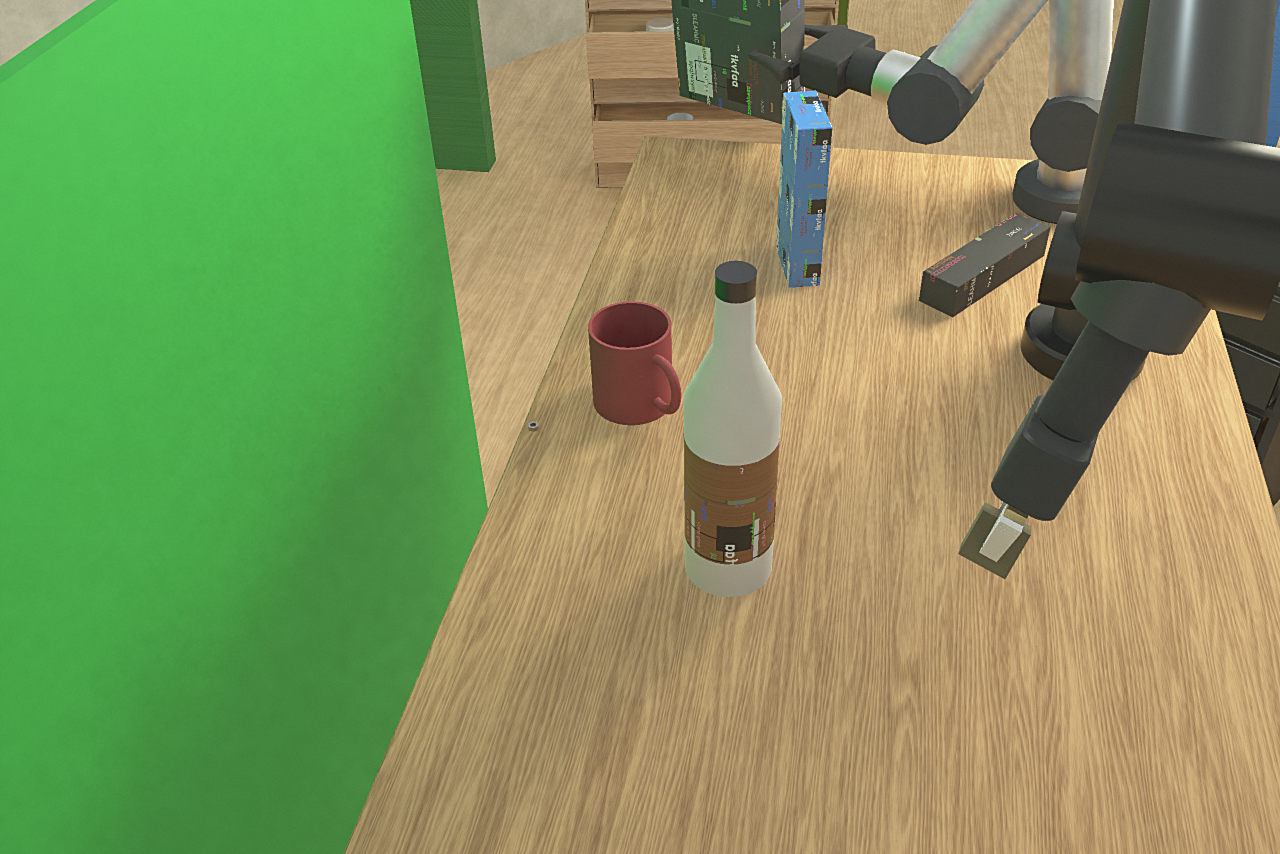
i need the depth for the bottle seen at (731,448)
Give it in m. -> 0.91 meters
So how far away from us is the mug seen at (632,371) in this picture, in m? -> 1.15 meters
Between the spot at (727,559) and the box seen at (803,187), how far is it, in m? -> 0.49 meters
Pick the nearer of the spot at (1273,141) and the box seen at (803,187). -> the box seen at (803,187)
